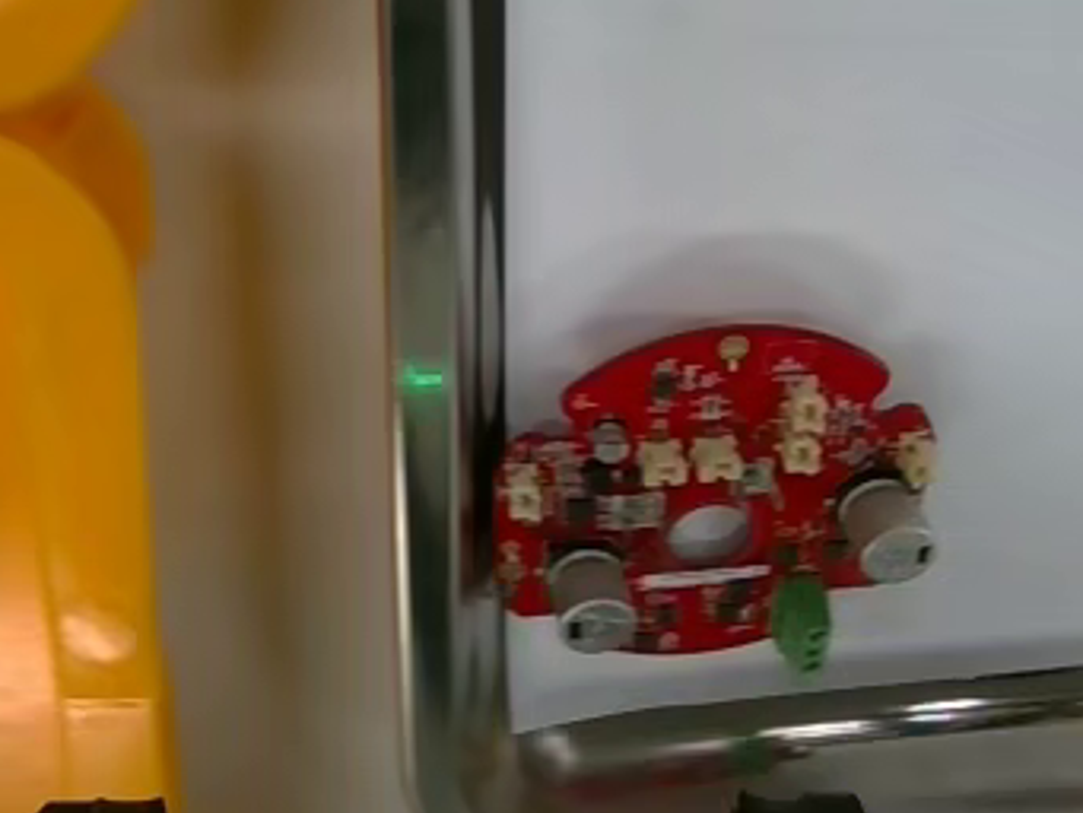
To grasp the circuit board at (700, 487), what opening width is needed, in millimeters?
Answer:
I'd estimate 86 mm.
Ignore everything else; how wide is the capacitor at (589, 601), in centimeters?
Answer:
My estimate is 1.5 cm.
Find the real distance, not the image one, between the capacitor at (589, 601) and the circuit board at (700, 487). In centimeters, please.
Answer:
3.2 cm or so.
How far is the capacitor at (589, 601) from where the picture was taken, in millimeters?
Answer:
I'd estimate 248 mm.
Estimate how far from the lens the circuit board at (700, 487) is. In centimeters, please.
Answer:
Around 25.5 cm.
